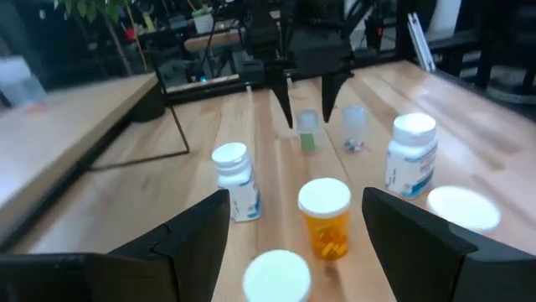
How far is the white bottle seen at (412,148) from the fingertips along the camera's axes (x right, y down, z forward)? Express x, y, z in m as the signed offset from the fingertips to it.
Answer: 0.131, -0.025, 0.160
